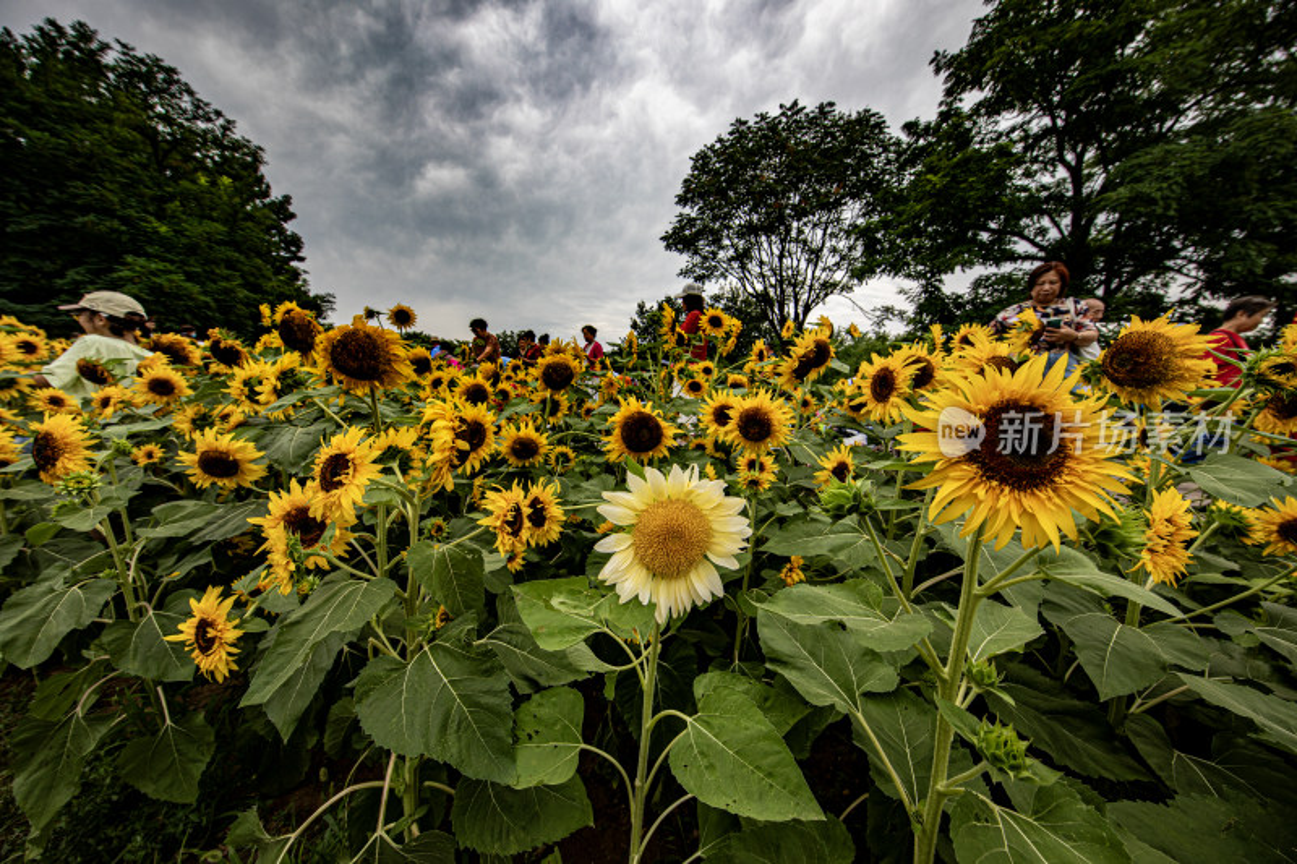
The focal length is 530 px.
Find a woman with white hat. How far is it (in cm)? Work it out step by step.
Position in the image: (98, 346)
Edges: (64, 391), (133, 299)
Size in pixels = sqrt((133 - 64)^2 + (391 - 299)^2) = 115 px
Real size: about 70.8 cm
Distance from the camera = focal length * real size / size in pixels = 530 * 70.8 / 115 = 326.3 cm
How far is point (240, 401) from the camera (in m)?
2.403
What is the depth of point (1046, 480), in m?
1.079
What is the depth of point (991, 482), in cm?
109.4
